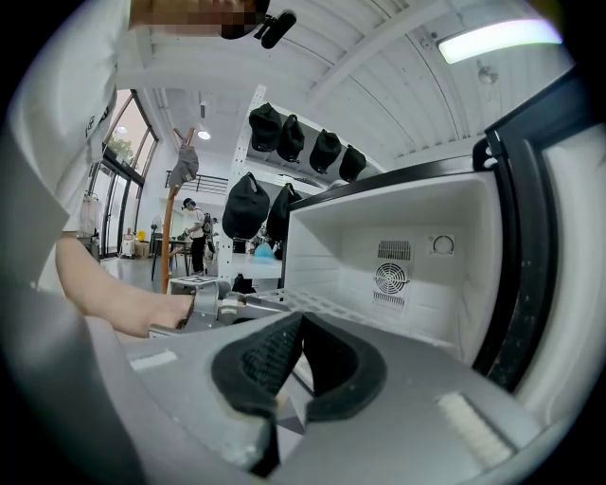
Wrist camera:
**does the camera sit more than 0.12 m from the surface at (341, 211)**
yes

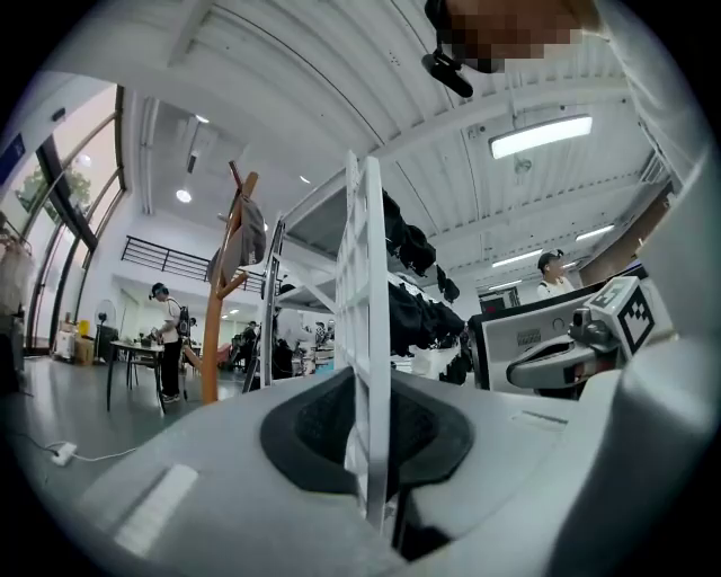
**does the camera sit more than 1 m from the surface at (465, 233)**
yes

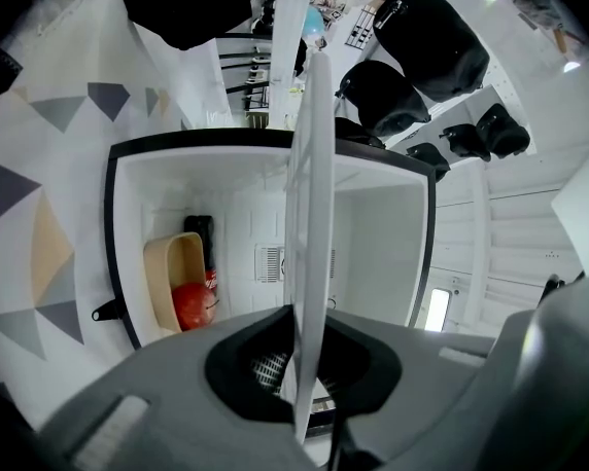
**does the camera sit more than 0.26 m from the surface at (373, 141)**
yes

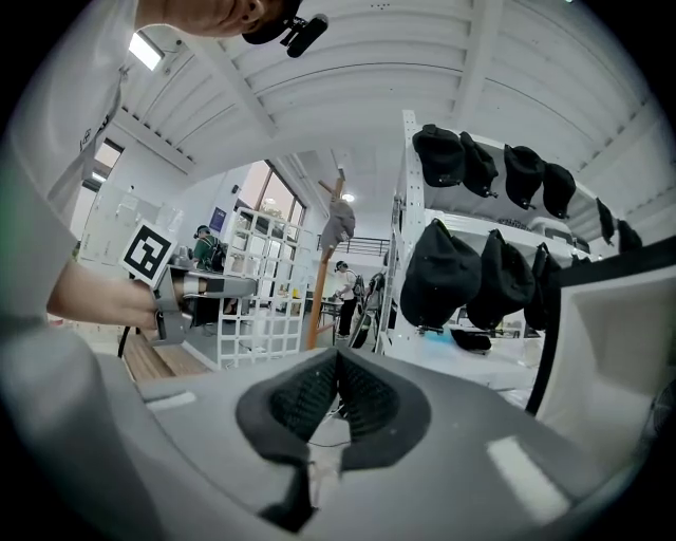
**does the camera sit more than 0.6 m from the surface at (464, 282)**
no

